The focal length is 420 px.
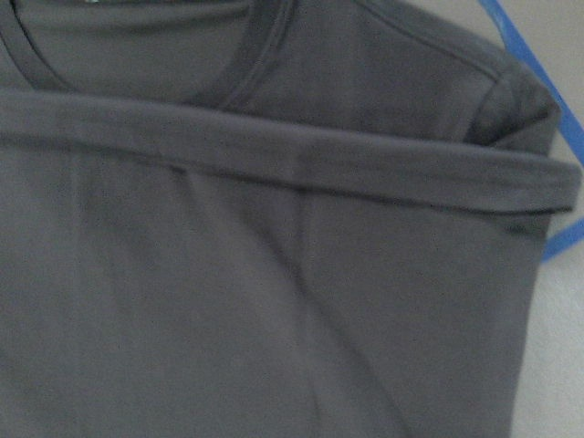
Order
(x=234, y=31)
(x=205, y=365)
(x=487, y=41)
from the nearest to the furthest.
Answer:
1. (x=487, y=41)
2. (x=234, y=31)
3. (x=205, y=365)

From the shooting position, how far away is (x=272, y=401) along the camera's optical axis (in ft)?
0.88

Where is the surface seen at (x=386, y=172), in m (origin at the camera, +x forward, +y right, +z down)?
(0.242, 0.054, -0.026)

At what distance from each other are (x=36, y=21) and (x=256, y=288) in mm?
221

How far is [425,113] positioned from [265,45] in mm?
100

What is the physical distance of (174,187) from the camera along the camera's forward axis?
265mm

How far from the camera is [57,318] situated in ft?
0.95

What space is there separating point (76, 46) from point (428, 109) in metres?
0.22

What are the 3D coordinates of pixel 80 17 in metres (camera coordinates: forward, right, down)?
(0.263, -0.133, -0.125)

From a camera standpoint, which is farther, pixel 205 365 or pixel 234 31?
pixel 205 365

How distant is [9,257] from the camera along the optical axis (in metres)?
0.29

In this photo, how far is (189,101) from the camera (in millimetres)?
258

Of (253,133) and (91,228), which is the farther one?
(91,228)

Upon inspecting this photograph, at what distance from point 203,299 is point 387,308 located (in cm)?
11.5

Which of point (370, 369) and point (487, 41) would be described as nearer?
point (487, 41)

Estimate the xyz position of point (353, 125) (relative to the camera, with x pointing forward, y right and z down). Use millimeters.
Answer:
(243, 35, -53)

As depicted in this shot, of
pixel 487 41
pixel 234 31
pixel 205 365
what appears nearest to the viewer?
pixel 487 41

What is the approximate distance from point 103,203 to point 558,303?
27.9cm

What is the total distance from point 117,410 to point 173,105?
0.683ft

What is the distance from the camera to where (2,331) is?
0.978 ft

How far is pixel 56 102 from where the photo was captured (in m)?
0.27

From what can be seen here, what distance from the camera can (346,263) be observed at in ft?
0.83

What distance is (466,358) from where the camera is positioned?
24.5 cm
